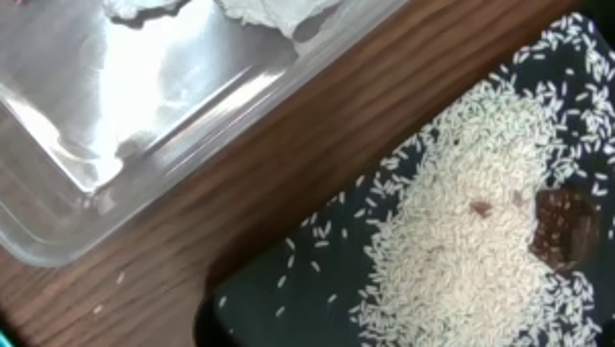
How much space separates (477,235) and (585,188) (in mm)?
63

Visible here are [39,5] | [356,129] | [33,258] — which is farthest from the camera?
[356,129]

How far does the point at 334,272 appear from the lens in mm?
350

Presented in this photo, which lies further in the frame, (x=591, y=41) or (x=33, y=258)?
(x=591, y=41)

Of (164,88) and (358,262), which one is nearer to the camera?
(164,88)

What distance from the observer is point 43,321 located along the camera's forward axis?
0.33 metres

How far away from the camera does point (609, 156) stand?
37.0cm

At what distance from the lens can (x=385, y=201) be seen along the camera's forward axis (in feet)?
1.15

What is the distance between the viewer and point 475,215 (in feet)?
1.18

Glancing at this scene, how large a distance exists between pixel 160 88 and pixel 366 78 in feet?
0.35

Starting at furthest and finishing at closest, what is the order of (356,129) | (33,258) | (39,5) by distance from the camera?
(356,129) > (39,5) > (33,258)

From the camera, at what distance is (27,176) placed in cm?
31.7

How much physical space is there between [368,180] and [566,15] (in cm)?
13.3

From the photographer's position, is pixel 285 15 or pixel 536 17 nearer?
pixel 285 15

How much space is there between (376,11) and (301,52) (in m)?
0.04

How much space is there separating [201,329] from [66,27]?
167 millimetres

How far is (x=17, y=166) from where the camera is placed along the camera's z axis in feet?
1.04

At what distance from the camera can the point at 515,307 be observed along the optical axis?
36.8 cm

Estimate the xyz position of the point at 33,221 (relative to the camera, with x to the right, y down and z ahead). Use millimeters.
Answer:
(-129, 23, 300)

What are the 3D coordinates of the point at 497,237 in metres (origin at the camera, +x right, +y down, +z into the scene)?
(0.098, 0.034, 0.362)

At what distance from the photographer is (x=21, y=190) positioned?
12.36 inches

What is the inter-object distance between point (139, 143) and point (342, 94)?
107 mm

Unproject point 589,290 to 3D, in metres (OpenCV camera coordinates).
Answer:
(0.149, 0.063, 0.375)
